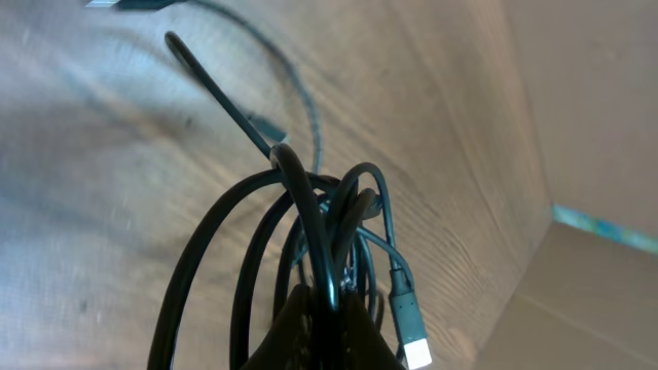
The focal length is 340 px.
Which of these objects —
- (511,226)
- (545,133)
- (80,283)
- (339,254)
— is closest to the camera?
(339,254)

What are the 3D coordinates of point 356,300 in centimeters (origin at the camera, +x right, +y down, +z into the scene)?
(0.6, 2.8, 8.1)

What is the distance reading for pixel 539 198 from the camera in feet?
2.379

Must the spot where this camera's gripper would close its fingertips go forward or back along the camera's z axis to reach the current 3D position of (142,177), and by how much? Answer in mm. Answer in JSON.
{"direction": "forward", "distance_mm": 123}

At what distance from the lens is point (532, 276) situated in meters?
0.811

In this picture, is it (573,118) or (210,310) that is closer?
(210,310)

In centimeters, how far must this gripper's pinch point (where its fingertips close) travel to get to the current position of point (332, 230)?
2.2

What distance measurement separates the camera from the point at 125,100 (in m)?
0.200

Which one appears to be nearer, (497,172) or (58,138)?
(58,138)

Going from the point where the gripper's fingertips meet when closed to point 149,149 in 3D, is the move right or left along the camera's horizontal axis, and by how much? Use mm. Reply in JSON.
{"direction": "left", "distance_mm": 117}

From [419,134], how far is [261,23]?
225 millimetres

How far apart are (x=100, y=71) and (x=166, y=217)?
0.101 m

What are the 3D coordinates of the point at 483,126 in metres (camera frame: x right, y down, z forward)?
(0.222, -0.085, 0.481)

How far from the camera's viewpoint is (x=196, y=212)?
24.9 cm

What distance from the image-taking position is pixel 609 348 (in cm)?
67.6

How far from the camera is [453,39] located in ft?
1.248

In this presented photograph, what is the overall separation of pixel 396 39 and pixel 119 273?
0.307 meters

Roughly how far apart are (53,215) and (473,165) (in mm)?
484

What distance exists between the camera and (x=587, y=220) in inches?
30.23

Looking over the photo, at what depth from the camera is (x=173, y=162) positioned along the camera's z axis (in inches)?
8.97

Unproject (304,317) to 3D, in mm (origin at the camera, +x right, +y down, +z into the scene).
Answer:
(-6, 30, 76)

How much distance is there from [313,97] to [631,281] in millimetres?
834

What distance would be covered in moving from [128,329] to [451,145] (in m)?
0.401

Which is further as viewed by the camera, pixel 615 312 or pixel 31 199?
pixel 615 312

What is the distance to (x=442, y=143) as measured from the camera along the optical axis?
42.7 cm

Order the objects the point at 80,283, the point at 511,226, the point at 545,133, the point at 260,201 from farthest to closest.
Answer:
1. the point at 511,226
2. the point at 545,133
3. the point at 260,201
4. the point at 80,283

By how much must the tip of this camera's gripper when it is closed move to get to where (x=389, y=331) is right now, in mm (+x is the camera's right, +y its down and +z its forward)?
(86, 176, 384)
